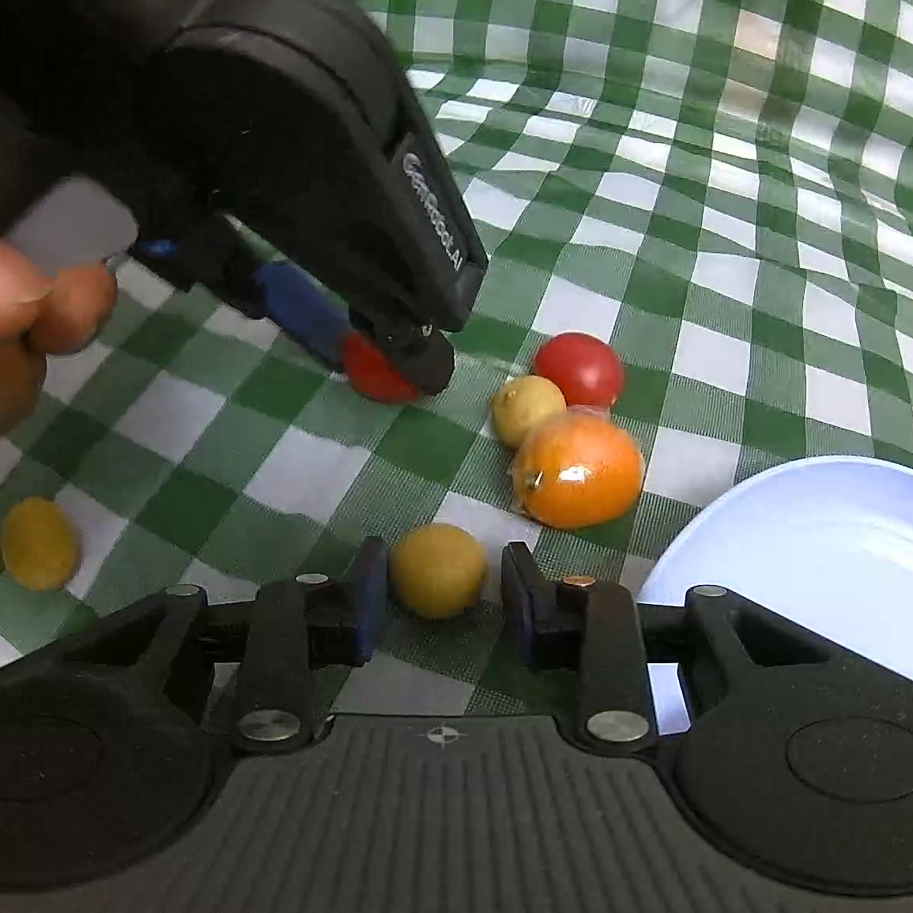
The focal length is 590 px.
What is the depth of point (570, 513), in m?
0.178
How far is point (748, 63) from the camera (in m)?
0.345
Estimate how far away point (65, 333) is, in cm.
9.5
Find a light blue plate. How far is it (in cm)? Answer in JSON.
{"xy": [885, 558], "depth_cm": 16.5}
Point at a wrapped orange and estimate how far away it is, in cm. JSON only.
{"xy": [579, 469], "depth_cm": 17.5}
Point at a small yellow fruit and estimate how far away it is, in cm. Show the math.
Pixel: (439, 570)
Endpoints: (438, 522), (438, 620)
Size in pixels = 620 - 522 = 98 px
Real size: about 2.4 cm
Distance from the camera = focal length * real size / size in pixels = 590 * 2.4 / 98 = 14.4 cm
